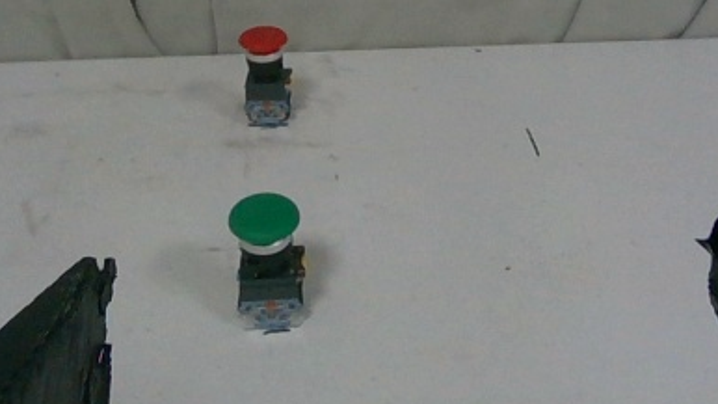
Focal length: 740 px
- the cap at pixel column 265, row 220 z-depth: 40.2 cm
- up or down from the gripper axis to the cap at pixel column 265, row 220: down
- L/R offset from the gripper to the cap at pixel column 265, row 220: left 3.9 cm
